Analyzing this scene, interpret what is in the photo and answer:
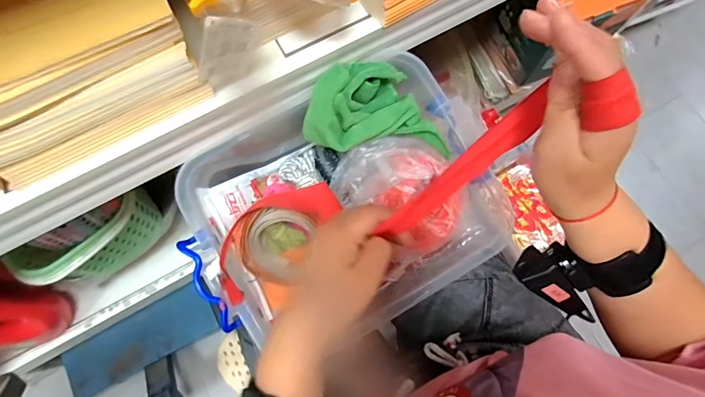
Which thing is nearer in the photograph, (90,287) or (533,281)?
(533,281)

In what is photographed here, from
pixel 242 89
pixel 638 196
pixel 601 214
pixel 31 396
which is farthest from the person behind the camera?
pixel 638 196

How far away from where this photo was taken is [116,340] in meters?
0.82

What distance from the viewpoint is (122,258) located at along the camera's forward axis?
68.8 cm

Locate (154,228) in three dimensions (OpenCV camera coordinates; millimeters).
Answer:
(-340, 51, 693)

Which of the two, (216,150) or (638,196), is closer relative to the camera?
(216,150)

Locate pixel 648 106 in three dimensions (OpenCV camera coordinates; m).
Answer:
(0.791, -0.245, 1.080)

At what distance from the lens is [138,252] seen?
28.15 inches

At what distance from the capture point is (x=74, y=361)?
810mm

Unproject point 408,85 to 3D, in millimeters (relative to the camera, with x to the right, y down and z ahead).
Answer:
(64, -128, 459)

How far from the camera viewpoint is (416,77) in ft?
1.48

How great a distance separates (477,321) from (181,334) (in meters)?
0.62

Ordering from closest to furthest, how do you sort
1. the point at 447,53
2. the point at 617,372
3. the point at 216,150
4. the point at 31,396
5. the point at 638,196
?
the point at 617,372 → the point at 216,150 → the point at 447,53 → the point at 31,396 → the point at 638,196

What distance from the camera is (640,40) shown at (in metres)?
1.13

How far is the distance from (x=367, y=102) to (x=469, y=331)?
0.978ft

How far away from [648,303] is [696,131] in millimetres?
971

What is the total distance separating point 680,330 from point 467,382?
0.554ft

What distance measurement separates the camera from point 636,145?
3.378ft

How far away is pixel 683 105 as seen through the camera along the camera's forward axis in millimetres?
1004

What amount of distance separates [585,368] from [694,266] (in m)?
1.12

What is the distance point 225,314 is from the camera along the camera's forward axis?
0.40m

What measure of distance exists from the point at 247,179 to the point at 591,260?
14.62 inches

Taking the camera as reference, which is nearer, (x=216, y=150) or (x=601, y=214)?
(x=601, y=214)
